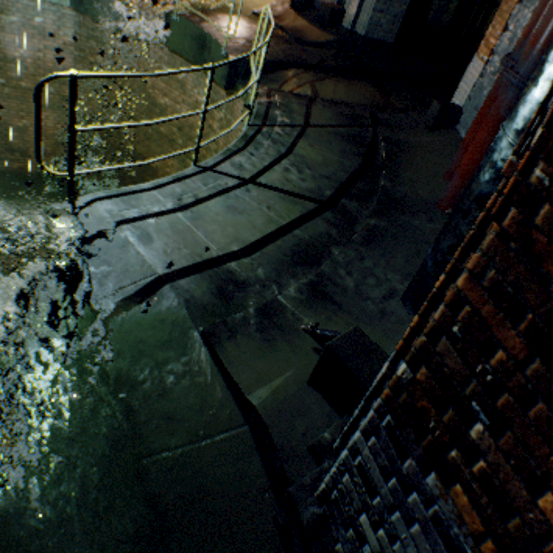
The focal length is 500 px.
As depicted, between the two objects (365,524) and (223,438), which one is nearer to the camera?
(365,524)

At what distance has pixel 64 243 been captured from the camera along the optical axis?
15.0 ft

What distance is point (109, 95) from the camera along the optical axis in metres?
11.4

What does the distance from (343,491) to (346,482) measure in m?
0.07

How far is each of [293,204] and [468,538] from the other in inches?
171

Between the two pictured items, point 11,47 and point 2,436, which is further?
point 11,47

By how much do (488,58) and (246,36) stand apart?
15.3 feet

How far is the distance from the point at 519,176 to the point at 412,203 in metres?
4.94

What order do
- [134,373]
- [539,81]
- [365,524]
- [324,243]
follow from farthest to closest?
[324,243] → [134,373] → [539,81] → [365,524]

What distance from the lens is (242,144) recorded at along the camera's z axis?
6.48 meters

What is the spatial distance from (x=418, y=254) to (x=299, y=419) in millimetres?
2692

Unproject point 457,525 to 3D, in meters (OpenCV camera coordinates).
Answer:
(0.71, 0.96, 1.94)

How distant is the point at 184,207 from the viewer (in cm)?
523

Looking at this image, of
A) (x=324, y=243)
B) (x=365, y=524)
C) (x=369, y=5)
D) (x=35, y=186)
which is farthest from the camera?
(x=35, y=186)

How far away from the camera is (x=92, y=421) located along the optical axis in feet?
12.0

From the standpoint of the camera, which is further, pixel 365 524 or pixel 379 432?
pixel 365 524

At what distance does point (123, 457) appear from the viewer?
3525mm

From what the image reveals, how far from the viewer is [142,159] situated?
40.1 ft

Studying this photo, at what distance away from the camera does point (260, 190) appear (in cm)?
582

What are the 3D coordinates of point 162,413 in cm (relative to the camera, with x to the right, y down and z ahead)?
(-77, 94, 365)

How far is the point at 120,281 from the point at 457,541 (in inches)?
131

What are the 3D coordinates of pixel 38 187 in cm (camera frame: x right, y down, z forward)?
(-590, -228, 1310)

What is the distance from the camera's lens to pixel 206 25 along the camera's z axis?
9.33 meters
